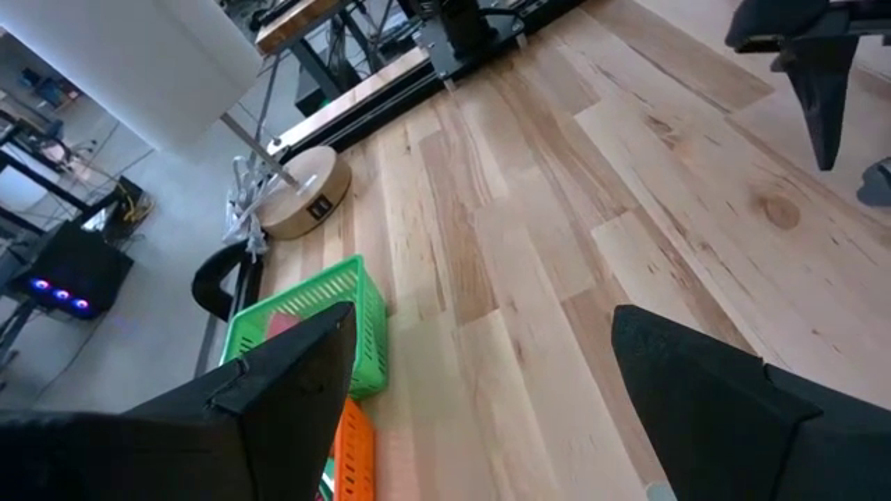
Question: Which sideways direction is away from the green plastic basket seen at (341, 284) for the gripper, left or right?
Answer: right

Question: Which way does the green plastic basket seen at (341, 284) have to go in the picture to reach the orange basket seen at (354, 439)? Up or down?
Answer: down

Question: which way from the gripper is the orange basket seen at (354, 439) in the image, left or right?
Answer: left

